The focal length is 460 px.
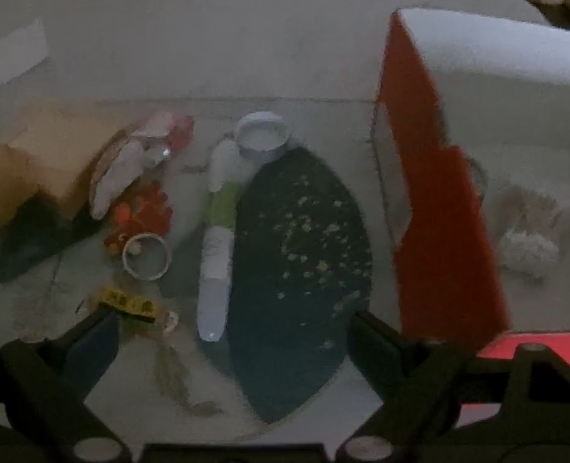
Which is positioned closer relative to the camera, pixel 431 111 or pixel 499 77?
pixel 431 111

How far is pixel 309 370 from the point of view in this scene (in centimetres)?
23.4

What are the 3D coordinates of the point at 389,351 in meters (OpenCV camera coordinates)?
(0.026, 0.029, 0.108)

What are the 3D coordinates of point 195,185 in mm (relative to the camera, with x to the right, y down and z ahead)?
(-60, -31, 303)

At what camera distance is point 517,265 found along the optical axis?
25.9cm

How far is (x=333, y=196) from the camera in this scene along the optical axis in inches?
11.91

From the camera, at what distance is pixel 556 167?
32.3 centimetres

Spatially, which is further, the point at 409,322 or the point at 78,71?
the point at 78,71

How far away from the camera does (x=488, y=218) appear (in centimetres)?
28.9

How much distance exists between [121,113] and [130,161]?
4.19 inches

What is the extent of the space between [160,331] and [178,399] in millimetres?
41

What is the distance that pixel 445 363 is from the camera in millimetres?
88

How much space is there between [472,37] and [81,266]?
11.36 inches

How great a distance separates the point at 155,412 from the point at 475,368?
0.584 ft

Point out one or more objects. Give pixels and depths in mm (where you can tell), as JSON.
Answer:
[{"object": "tape ring", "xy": [146, 254]}, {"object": "red box", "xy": [430, 184], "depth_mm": 212}, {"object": "tan box", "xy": [59, 153], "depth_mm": 285}, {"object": "white-green tube", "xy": [218, 245], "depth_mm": 258}, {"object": "pink-white packet", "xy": [134, 158], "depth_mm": 263}, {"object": "dark leaf-shaped fan", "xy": [300, 245], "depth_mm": 280}]

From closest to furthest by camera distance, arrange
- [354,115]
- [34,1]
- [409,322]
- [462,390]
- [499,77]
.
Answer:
[462,390] → [409,322] → [499,77] → [354,115] → [34,1]

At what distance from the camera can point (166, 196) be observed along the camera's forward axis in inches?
11.18

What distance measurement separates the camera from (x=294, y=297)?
0.259m
